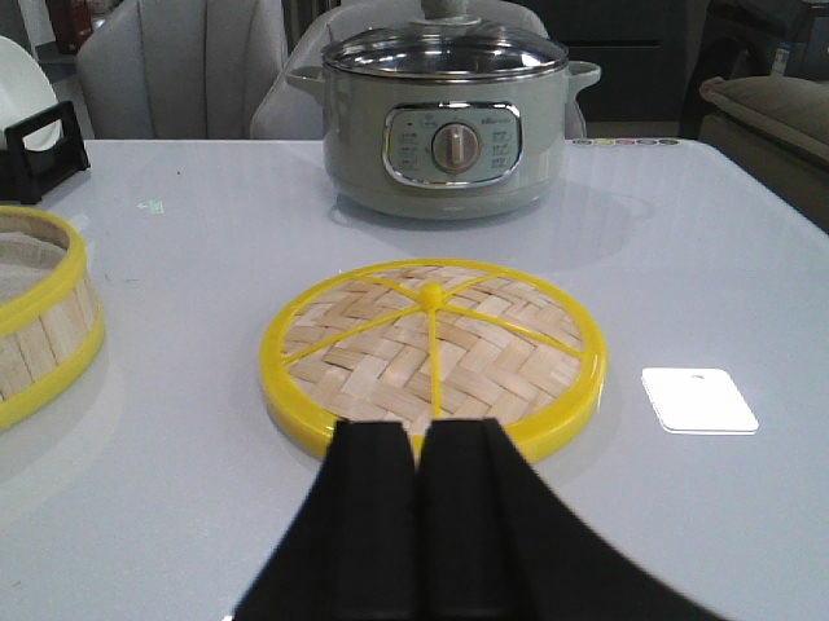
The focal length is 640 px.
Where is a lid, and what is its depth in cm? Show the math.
Position in the image: (412, 343)
Edge pixels: (260, 354), (604, 362)
Apparent size = √((604 − 260)² + (362 − 354)²) = 344 px
Physical size ≈ 21.3 cm
Depth = focal length × physical size / apparent size = 640 × 21.3 / 344 = 39.6 cm
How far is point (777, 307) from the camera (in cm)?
48.4
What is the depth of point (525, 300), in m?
0.434
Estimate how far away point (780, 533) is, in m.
0.304
